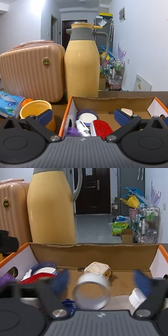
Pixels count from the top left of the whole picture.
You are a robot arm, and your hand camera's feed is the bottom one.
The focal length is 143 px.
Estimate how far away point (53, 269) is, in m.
0.33
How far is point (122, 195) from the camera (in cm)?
277.6
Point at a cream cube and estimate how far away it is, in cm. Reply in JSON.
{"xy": [98, 269], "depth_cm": 28.6}
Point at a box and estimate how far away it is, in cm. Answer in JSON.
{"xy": [94, 255], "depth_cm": 32.7}
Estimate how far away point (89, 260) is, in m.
0.33
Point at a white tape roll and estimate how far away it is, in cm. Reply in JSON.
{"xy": [92, 293], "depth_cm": 25.7}
